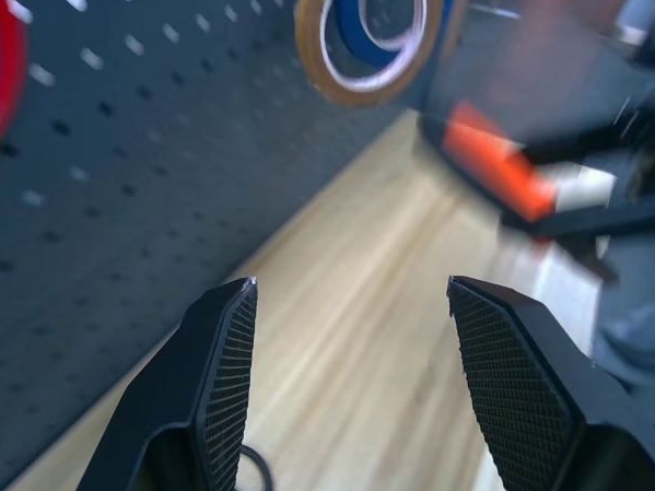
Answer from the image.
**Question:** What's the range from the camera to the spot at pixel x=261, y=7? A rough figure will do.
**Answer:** About 25cm from the camera.

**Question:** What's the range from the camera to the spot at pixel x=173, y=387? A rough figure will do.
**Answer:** About 6cm from the camera.

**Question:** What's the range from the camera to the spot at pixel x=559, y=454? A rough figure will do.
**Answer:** About 6cm from the camera.

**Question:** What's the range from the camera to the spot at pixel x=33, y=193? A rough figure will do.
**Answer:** About 18cm from the camera.

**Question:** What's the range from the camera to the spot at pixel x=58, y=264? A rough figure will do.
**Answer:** About 21cm from the camera.

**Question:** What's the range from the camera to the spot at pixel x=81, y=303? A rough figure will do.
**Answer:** About 24cm from the camera.

